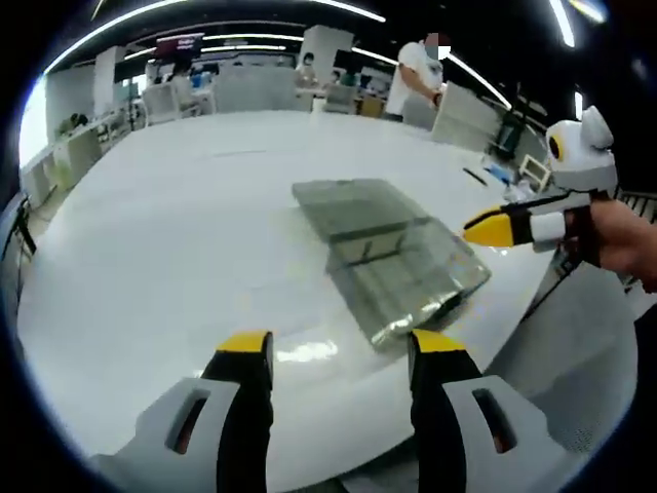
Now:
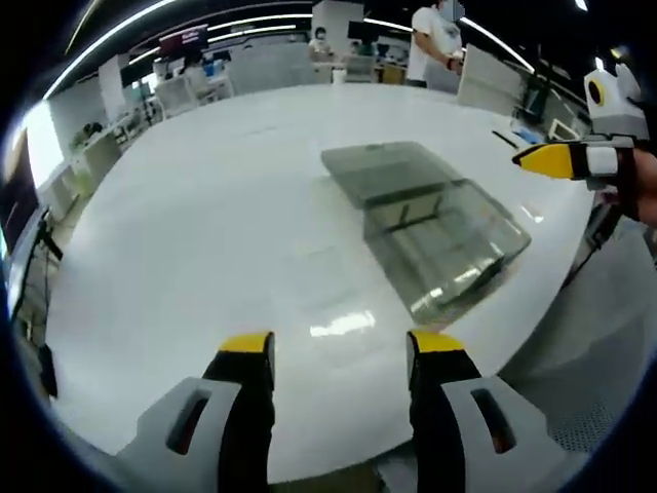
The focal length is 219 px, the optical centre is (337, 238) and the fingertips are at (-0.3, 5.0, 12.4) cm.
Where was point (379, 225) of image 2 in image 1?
[343, 259]
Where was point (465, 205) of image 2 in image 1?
[428, 243]
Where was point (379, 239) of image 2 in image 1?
[342, 273]
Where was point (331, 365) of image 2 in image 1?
[296, 388]
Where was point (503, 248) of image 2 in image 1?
[463, 282]
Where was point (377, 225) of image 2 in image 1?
[341, 259]
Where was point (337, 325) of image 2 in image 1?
[301, 352]
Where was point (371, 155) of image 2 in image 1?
[340, 190]
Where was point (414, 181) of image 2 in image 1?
[379, 219]
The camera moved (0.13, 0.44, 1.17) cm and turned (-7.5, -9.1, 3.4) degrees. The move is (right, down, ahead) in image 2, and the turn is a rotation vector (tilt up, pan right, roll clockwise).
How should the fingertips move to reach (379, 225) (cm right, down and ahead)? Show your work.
Same point in image 1: (343, 259)
Lens distortion: small
With the camera's turn undone = (343, 259) rotated by (7.5, 9.1, -3.4) degrees = (379, 229)
Parallax in y = 229 - 225 = 4 px, too small to triangulate
Estimated depth ~ 17.9 cm
Right of the camera = (x - centre x) * depth / focal length = (379 - 337) * 17.9 / 219 = 3.4 cm
Down from the camera = (y - centre y) * depth / focal length = (225 - 238) * 17.9 / 219 = -1.1 cm
From the fingertips = (right, down, depth) - fingertips = (3.4, -1.1, 17.9) - (-0.3, 5.0, 12.4) = (3.7, -6.1, 5.5) cm
Between the fingers? no
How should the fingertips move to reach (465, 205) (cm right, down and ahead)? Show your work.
Same point in image 1: (428, 243)
Lens distortion: too large to triangulate
Estimated depth ~ 25.6 cm
Right of the camera ~ 17.2 cm
Down from the camera ~ -4.4 cm
From the fingertips = (right, down, depth) - fingertips = (17.2, -4.4, 25.6) - (-0.3, 5.0, 12.4) = (17.5, -9.4, 13.2) cm
Between the fingers? no
